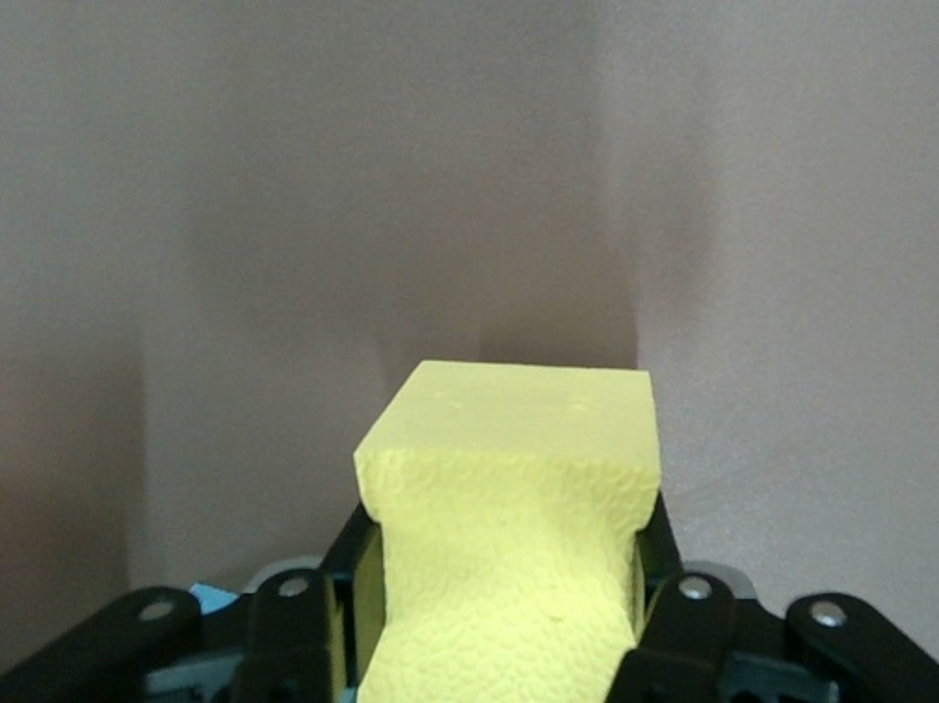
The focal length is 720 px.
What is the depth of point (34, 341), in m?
0.210
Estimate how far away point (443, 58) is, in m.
0.194
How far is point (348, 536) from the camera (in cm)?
13.5
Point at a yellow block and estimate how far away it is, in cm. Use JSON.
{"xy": [508, 477], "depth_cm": 13.3}
